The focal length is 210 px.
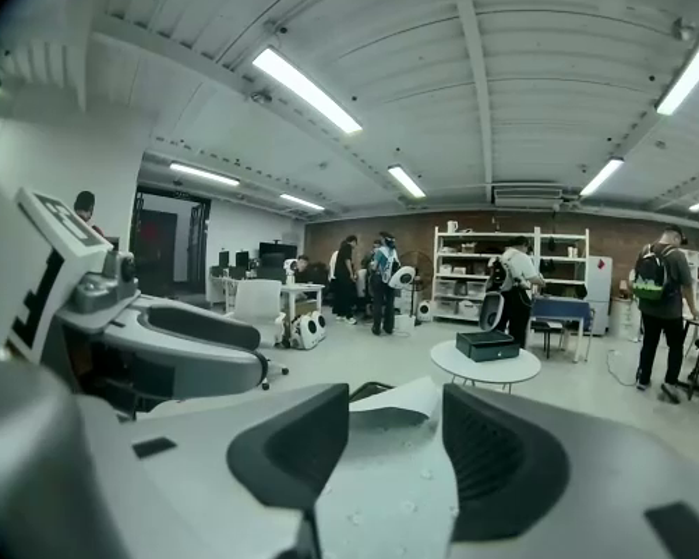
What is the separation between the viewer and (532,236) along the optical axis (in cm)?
288.9

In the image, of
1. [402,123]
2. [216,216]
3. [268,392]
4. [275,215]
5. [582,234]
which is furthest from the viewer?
[275,215]

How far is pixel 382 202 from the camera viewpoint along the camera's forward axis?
17.407ft

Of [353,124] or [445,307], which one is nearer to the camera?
[353,124]

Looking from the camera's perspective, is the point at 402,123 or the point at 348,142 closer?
the point at 402,123

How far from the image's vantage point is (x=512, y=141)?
1.965m

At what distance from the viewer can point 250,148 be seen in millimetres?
3077

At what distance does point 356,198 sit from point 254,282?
3.945m

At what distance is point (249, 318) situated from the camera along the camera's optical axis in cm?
206.4

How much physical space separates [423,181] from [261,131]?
303.2 cm

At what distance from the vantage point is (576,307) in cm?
158.1

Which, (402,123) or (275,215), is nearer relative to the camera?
(402,123)

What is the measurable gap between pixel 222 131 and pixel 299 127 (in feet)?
4.111

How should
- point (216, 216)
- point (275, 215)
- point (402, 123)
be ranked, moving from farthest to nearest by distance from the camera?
1. point (275, 215)
2. point (216, 216)
3. point (402, 123)

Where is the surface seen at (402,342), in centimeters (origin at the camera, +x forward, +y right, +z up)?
(298.1, 76.6, -94.2)

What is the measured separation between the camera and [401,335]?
3290 mm

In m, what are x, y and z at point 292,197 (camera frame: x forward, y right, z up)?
(4.573, -1.312, 1.812)

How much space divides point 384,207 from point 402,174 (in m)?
2.394

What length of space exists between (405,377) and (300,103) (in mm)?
3235

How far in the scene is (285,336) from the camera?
282.2 centimetres

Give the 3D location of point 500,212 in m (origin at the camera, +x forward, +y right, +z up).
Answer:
(3.680, 3.188, 1.489)

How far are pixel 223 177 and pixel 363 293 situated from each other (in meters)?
3.421

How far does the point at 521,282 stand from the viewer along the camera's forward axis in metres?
1.814
